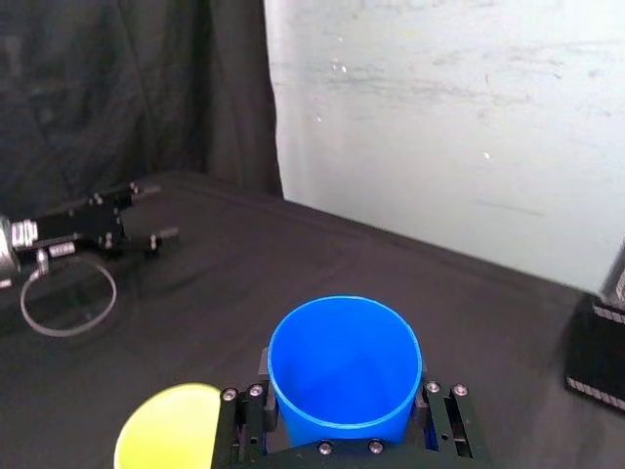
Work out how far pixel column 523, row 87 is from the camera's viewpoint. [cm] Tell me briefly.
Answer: About 59 cm from the camera.
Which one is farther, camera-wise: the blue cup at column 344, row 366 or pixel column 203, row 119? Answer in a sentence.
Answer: Pixel column 203, row 119 is farther.
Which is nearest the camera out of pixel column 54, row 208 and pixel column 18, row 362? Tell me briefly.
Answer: pixel column 18, row 362
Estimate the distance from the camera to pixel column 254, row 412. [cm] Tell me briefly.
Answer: Approximately 15 cm.
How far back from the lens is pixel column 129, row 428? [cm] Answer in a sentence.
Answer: I'd say 22 cm.
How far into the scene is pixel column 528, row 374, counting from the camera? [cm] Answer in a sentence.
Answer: I'd estimate 32 cm.
